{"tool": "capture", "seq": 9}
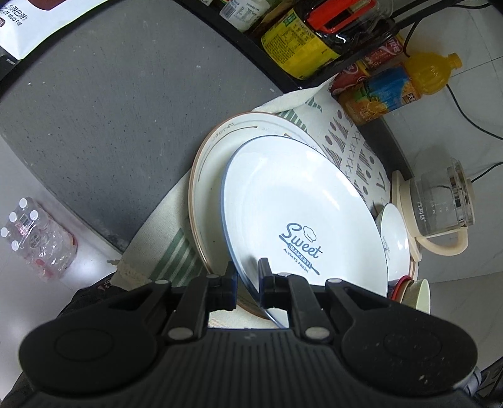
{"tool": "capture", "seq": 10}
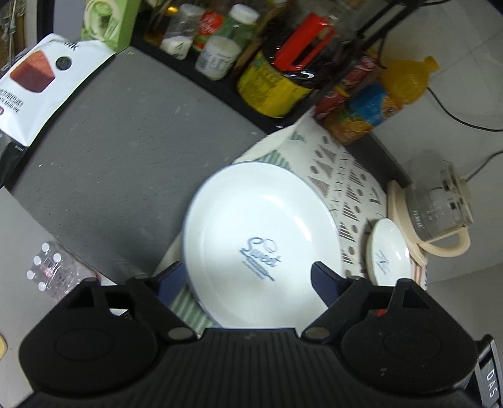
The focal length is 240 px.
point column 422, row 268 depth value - 510 mm.
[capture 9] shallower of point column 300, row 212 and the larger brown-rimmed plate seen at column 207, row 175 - The larger brown-rimmed plate seen at column 207, row 175.
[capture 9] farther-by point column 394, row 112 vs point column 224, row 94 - 188 mm.
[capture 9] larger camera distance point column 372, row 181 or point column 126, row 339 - Point column 372, row 181.
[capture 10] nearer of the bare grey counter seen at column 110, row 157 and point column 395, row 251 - The bare grey counter seen at column 110, row 157.
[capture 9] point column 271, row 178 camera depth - 213 mm.
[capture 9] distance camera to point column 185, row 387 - 39 mm.
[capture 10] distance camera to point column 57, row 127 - 200 mm.
